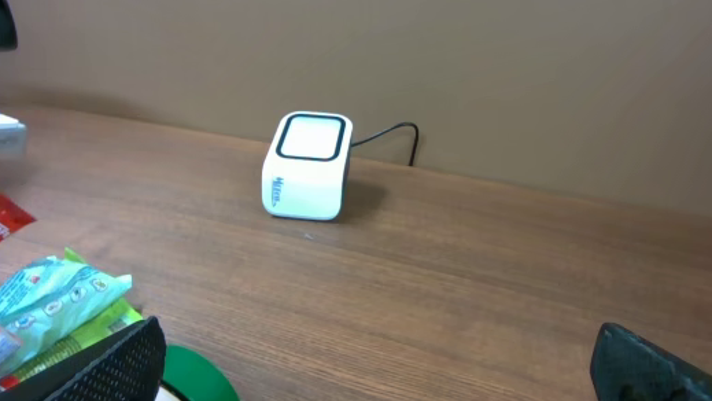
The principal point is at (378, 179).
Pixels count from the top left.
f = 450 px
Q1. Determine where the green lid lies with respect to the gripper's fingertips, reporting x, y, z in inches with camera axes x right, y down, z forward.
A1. (-3.7, 2.7, 5.3)

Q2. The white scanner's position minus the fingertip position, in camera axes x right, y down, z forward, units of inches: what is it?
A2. (-3.1, -1.7, 15.2)

